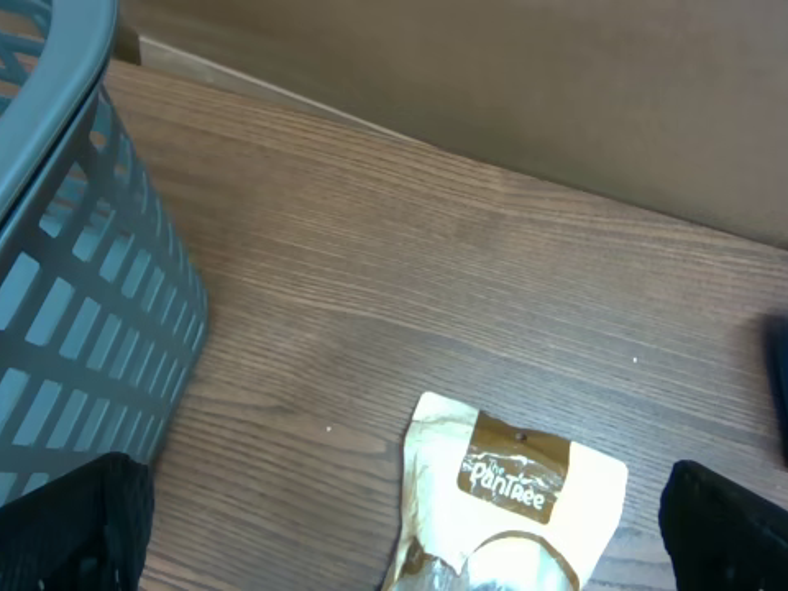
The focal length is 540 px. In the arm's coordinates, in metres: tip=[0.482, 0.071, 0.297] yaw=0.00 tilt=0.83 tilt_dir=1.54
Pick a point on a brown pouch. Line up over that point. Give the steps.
Brown pouch: pixel (514, 493)
Going straight down, the gripper lands at: (384, 502)
Offset right in the image ≈ 0.086 m
Offset up in the image ≈ 0.007 m
Image right, in the arm's axes = (cos(yaw), sin(yaw)) = (cos(0.00), sin(0.00)) = (1.000, 0.000)
Image up, in the arm's axes = (-sin(yaw), cos(yaw)) = (0.000, 1.000)
Move = offset right · image right + offset up · image up = 0.086 · (1.000, 0.000) + 0.007 · (0.000, 1.000) = (0.086, 0.007) m
Target = tip + move = (0.482, 0.071) + (0.086, 0.007) = (0.568, 0.078) m
Length of the move = √(0.086² + 0.007²) = 0.086 m
Lined up before the move (within 0.02 m)? 0.086 ≥ 0.02, so no
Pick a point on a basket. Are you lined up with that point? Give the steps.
Basket: pixel (40, 294)
Going straight down, the gripper lands at: (384, 502)
Offset right in the image ≈ -0.125 m
Offset up in the image ≈ 0.065 m
Image right, in the arm's axes = (cos(yaw), sin(yaw)) = (cos(0.00), sin(0.00)) = (1.000, 0.000)
Image up, in the arm's axes = (-sin(yaw), cos(yaw)) = (0.000, 1.000)
Move = offset right · image right + offset up · image up = -0.125 · (1.000, 0.000) + 0.065 · (0.000, 1.000) = (-0.125, 0.065) m
Target = tip + move = (0.482, 0.071) + (-0.125, 0.065) = (0.357, 0.136) m
Length of the move = √((-0.125)² + 0.065²) = 0.141 m
Lined up (within 0.02 m)? 0.141 ≥ 0.02, so no
